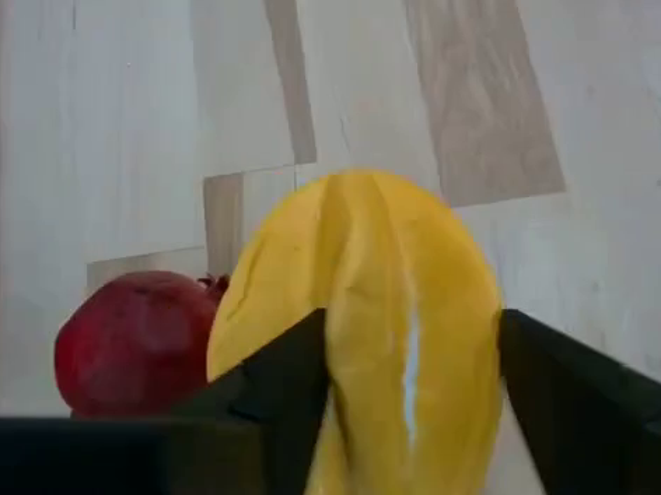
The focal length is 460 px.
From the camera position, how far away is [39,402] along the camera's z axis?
0.157 m

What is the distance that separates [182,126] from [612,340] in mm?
172

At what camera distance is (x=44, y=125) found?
18.1 centimetres

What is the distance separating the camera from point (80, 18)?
19.1cm

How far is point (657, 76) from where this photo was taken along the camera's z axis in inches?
6.48

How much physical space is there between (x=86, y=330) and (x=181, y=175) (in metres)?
0.070

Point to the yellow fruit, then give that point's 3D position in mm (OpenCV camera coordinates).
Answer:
(387,318), at (12, 15, 96)

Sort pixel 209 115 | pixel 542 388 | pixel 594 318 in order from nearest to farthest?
pixel 542 388 → pixel 594 318 → pixel 209 115

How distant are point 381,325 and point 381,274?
0.011 m

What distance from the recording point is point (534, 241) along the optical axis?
0.507 ft

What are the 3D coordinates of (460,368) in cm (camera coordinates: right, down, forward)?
(2.9, 2.7, 9.7)

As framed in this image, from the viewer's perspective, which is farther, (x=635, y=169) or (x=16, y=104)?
(x=16, y=104)

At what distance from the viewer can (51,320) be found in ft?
0.535

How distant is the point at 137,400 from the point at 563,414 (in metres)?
0.097

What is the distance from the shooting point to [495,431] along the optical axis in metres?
0.101

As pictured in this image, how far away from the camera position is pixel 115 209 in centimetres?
17.0

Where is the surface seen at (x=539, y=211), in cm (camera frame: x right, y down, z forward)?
(7.5, -1.3, 15.7)

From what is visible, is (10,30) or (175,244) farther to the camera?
(10,30)
